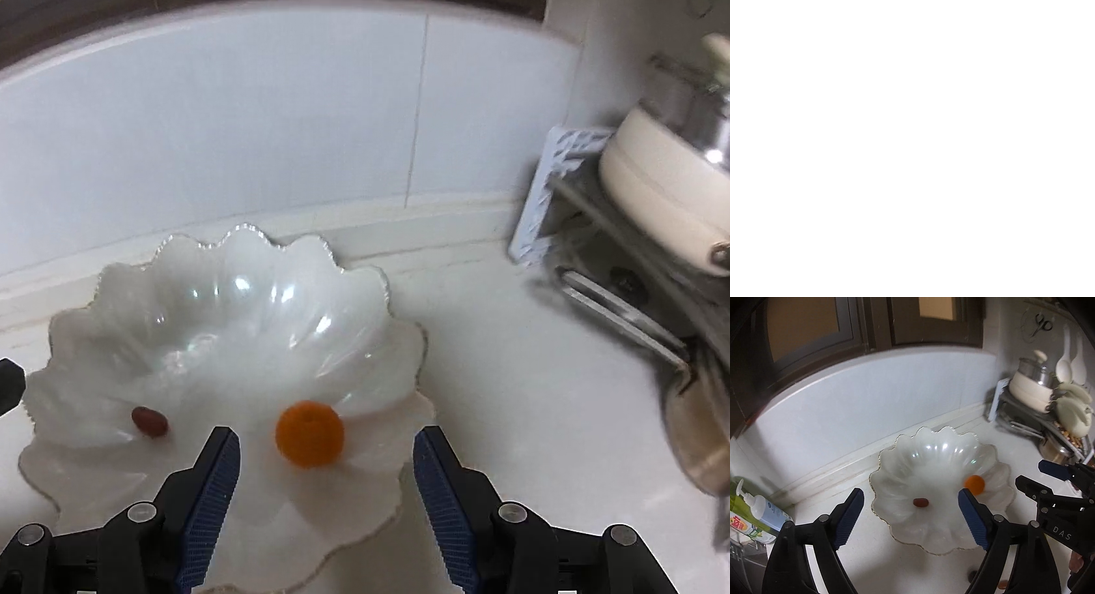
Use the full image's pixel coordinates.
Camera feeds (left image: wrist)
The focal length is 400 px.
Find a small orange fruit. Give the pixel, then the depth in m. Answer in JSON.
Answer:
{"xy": [309, 433], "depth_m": 0.239}

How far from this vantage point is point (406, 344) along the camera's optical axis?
265mm

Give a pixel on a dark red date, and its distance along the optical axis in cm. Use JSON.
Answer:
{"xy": [149, 420], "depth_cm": 24.8}

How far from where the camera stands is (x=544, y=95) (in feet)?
1.157

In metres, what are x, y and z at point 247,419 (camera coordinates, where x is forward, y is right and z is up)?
(0.275, -0.086, -0.089)

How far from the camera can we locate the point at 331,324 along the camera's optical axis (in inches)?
12.35

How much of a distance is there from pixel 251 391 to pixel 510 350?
0.749 ft

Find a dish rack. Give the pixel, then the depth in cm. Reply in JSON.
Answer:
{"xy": [568, 192], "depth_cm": 32.1}

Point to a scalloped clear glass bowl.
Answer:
[242, 242]

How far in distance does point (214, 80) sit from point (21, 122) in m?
0.165

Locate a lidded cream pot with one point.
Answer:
(677, 184)

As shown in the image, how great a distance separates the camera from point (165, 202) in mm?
319

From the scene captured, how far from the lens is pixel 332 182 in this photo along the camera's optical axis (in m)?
0.364

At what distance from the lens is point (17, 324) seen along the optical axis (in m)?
0.315

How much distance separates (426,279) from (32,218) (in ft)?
1.280

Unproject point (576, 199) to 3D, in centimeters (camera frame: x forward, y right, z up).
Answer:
(31.4, 18.9, 8.8)

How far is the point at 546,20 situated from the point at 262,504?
54.4 centimetres

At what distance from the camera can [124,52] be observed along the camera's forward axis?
216 mm

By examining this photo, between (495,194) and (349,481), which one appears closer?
(349,481)

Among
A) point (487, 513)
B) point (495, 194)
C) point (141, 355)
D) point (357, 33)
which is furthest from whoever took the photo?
point (495, 194)

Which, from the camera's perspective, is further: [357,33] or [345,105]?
[345,105]

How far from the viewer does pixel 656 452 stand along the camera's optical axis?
10.93 inches
